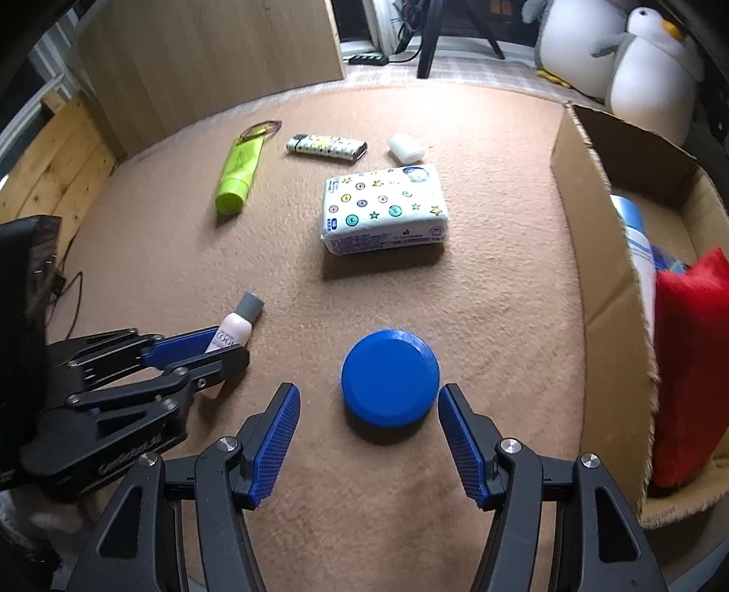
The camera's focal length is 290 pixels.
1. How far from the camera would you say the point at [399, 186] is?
around 16.6 centimeters
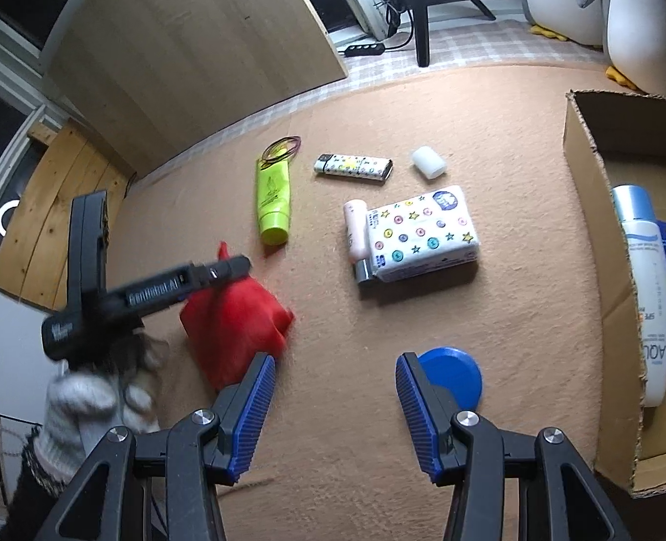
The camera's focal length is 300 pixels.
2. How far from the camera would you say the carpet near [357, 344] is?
around 21.7 centimeters
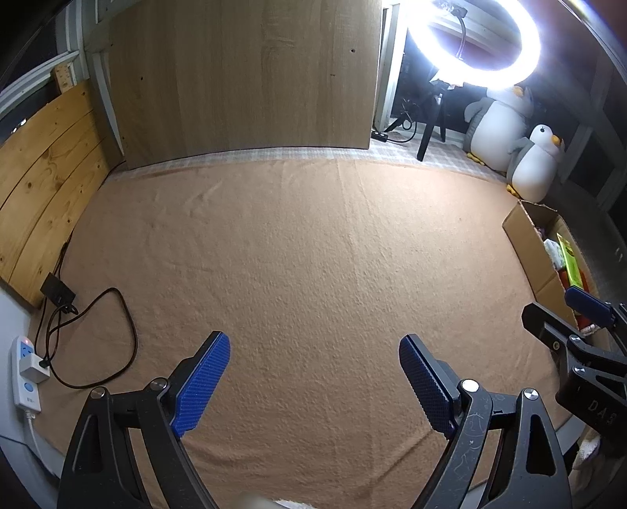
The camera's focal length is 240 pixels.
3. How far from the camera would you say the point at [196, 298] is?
around 25.3 centimeters
